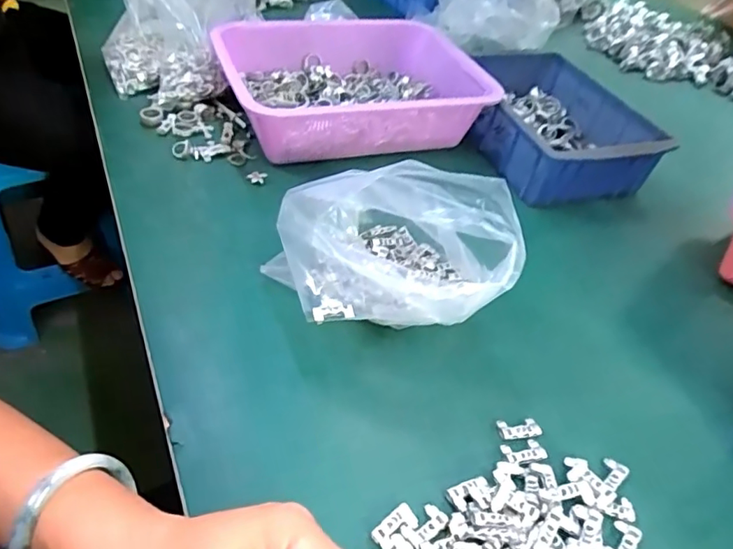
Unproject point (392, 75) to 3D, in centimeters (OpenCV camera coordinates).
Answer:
(3.3, -27.1, 74.4)

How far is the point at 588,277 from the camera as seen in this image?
54.2cm

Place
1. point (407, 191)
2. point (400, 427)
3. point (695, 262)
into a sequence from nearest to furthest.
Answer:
1. point (400, 427)
2. point (407, 191)
3. point (695, 262)

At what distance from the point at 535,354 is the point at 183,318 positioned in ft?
0.971

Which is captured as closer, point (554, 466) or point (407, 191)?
point (554, 466)

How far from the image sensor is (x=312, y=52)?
69.0 centimetres

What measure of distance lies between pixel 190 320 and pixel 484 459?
0.250 metres

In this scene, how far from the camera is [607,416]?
0.420 metres

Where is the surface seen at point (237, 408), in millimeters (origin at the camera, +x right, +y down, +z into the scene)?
(-92, 96, 368)

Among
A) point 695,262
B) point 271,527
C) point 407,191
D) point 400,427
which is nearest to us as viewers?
point 271,527

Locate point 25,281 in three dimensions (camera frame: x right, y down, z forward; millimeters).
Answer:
(-729, 14, 1081)

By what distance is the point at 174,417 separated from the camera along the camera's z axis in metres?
0.354

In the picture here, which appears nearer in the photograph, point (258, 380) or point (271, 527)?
point (271, 527)

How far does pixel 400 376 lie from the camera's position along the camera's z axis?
1.354 feet

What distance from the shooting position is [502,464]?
36.8cm

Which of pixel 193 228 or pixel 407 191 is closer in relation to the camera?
pixel 407 191

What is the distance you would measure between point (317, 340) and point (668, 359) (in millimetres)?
306

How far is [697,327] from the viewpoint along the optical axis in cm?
51.8

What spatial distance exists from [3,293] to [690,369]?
48.38 inches

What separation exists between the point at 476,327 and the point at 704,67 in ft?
2.539

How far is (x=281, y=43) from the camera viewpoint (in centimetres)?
66.9

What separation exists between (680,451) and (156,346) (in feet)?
1.328

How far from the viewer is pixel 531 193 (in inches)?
24.00
